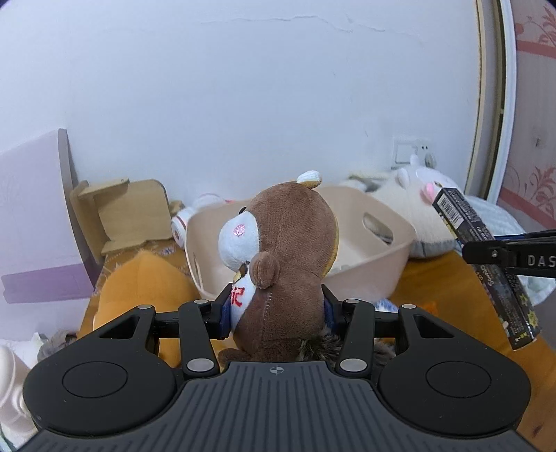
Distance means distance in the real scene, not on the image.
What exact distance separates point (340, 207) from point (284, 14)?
41.7 cm

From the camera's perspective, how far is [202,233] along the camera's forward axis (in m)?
0.389

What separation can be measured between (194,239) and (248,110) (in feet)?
0.967

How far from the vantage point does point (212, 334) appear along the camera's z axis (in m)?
0.098

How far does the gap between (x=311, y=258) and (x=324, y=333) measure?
35mm

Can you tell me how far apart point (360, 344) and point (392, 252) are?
9.45 inches

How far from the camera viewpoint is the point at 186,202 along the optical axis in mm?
555

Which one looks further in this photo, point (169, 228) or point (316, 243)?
point (169, 228)

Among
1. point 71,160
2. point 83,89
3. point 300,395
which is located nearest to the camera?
point 300,395

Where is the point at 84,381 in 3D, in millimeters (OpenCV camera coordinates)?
(-49, 39, 43)

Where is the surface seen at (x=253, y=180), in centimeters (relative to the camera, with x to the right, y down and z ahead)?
(-5.6, -10.6, 57.1)

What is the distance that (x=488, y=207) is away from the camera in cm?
51.9

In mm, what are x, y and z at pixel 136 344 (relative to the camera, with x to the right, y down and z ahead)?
(-43, 35, 65)

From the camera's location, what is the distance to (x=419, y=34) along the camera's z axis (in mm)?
465

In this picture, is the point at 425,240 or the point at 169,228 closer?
the point at 425,240

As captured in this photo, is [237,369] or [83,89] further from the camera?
[83,89]

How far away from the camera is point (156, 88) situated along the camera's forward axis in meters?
0.419

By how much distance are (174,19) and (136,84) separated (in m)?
0.154

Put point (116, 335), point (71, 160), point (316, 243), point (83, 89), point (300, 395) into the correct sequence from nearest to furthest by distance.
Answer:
point (300, 395)
point (116, 335)
point (316, 243)
point (83, 89)
point (71, 160)

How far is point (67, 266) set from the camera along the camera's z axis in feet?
1.415

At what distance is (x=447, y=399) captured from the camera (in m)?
0.041

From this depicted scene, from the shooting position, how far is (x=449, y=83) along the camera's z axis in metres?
0.555

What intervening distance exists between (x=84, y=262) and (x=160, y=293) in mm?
339
